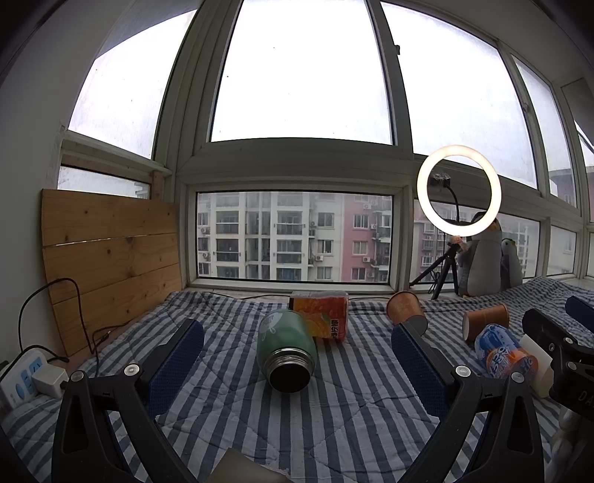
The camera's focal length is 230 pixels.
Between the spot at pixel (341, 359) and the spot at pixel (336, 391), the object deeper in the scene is the spot at pixel (341, 359).
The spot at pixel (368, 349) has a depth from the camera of 340 millimeters.
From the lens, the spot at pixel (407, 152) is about 607 millimeters away.
